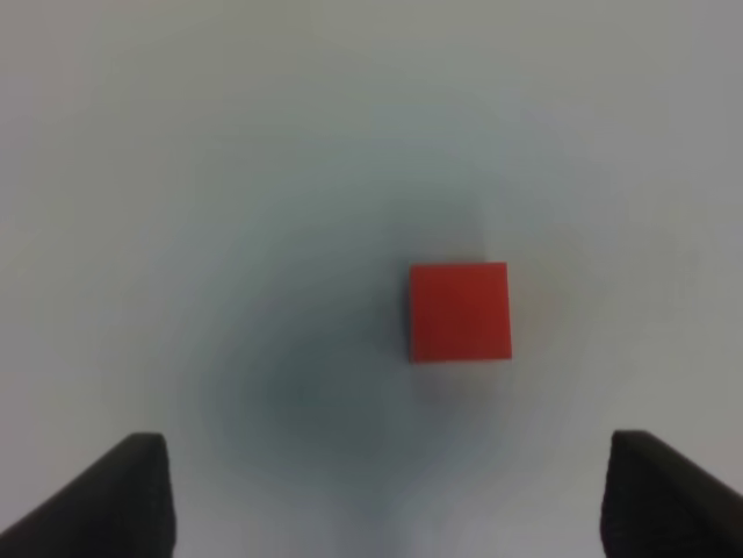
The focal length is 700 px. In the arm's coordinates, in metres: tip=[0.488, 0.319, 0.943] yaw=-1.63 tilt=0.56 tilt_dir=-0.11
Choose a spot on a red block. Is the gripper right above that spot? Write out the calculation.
Red block: pixel (460, 320)
Where the gripper would land: (371, 417)
Error right in the image ≈ 0.036 m
Error up in the image ≈ 0.040 m
Image right, in the arm's axes = (cos(yaw), sin(yaw)) = (cos(-1.63), sin(-1.63)) = (-0.059, -0.998)
Image up, in the arm's axes = (-sin(yaw), cos(yaw)) = (0.998, -0.059)
Move = error right * image right + error up * image up = 0.036 * (-0.059, -0.998) + 0.040 * (0.998, -0.059) = (0.038, -0.038) m
Target = tip + move = (0.488, 0.319) + (0.038, -0.038) = (0.526, 0.281) m
Distance to move = sqrt(0.038^2 + (-0.038)^2) = 0.054 m
Lined up (within 0.02 m)? 0.054 >= 0.02, so no
